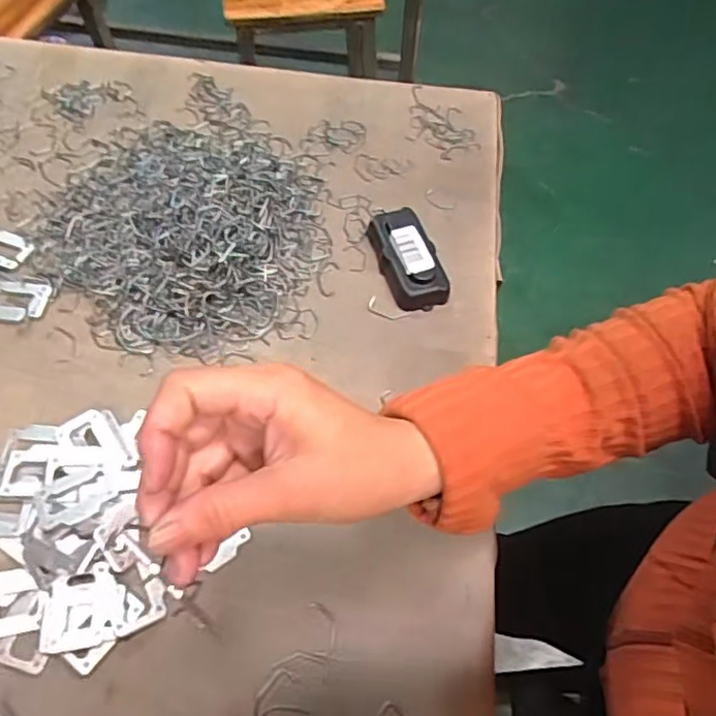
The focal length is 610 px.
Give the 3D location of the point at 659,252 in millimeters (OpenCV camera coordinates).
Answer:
(911, -322, 1779)

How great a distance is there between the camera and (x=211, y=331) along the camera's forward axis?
532 mm

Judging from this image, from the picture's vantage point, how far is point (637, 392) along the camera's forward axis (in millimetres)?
310

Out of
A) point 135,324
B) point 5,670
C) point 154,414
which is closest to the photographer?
point 154,414

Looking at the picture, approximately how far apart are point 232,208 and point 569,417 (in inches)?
15.49

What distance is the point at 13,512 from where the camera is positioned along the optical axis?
45.4 centimetres

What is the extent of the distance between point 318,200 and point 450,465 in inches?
16.26

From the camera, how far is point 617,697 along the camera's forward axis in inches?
15.59

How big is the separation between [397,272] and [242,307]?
0.14m

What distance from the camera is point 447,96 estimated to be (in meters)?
0.71

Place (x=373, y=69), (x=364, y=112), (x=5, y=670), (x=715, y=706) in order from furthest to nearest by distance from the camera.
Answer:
(x=373, y=69) → (x=364, y=112) → (x=5, y=670) → (x=715, y=706)

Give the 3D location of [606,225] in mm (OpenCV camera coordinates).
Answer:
(750, -402, 1777)

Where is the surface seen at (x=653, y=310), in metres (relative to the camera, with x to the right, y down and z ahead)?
(0.166, -0.028, 0.334)

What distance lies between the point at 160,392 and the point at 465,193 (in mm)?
473

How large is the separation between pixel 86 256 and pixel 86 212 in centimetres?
6.1

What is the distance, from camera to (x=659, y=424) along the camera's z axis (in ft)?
1.06

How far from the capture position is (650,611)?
1.285 ft

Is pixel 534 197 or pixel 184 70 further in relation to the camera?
pixel 534 197

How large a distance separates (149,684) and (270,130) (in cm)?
52.8

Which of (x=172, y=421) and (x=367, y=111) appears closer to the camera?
(x=172, y=421)

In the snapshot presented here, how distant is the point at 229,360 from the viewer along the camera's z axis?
0.52 m

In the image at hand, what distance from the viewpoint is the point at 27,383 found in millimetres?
506

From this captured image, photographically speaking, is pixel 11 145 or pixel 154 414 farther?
pixel 11 145
